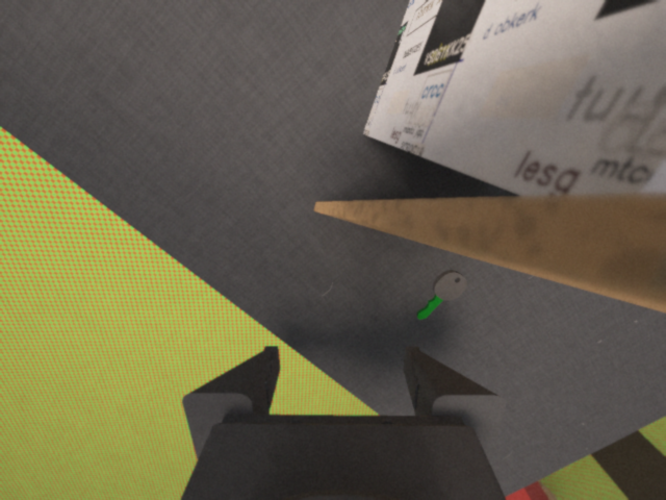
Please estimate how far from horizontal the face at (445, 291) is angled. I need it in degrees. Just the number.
0

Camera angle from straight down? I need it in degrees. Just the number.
26

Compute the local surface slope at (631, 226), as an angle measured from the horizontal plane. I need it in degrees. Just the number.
90

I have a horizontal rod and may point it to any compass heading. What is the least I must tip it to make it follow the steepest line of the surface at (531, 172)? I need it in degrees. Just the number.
90

